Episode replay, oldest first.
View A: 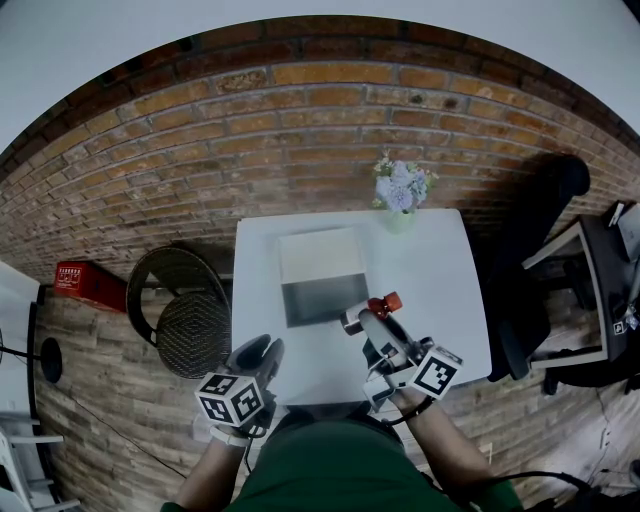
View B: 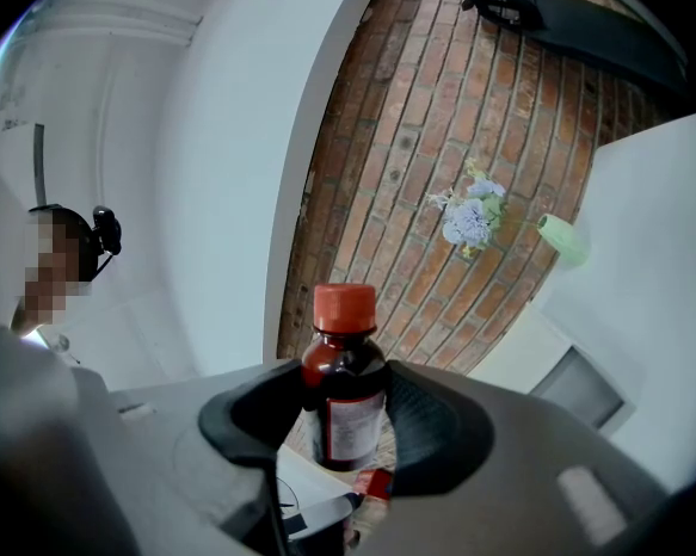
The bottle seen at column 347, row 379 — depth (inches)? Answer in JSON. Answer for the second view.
{"value_in": 3.0}

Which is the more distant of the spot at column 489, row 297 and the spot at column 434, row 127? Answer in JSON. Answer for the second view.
{"value": "spot at column 489, row 297"}

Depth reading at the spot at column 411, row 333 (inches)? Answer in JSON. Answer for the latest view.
{"value_in": 20.9}

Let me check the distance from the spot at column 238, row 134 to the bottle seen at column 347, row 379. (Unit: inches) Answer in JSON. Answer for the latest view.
{"value_in": 26.6}

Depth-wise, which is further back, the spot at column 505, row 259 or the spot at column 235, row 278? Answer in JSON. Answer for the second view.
{"value": "spot at column 235, row 278"}

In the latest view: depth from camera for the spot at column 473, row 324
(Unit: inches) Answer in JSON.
{"value_in": 17.1}

